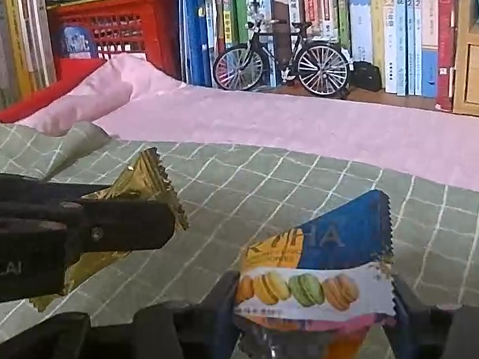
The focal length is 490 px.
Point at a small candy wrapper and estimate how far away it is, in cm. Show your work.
Location: (316, 284)
Edges: (237, 292), (392, 287)
Apparent size = √((392 - 237)² + (292 - 287)²) = 155 px
Physical size ≈ 3.9 cm
Distance from the camera = focal length × physical size / apparent size = 490 × 3.9 / 155 = 12.3 cm
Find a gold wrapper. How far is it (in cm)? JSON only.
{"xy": [142, 181], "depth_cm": 18.0}
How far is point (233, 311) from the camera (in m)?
0.114
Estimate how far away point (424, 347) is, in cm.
9.3
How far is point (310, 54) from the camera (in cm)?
57.0
